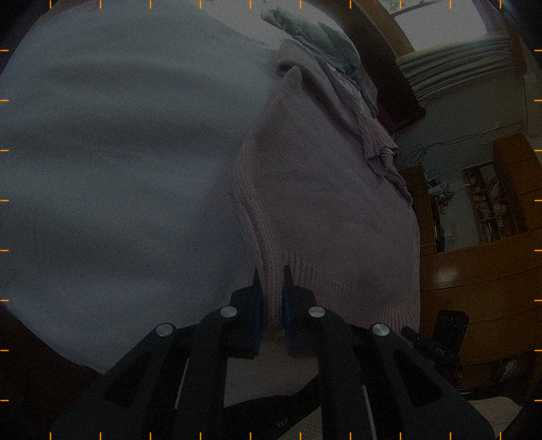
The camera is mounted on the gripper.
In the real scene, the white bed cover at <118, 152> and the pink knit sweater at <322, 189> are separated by 23 centimetres, point to point.
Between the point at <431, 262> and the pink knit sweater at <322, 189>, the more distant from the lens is the point at <431, 262>.
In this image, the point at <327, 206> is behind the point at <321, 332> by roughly 19 centimetres.
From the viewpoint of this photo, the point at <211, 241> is 16 centimetres away.
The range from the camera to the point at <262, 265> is 11 centimetres.
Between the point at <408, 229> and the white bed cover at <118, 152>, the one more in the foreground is the white bed cover at <118, 152>.
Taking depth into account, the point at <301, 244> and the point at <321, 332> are 14 centimetres apart.
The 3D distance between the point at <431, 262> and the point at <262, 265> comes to 230 centimetres.
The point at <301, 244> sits 21 centimetres from the camera.
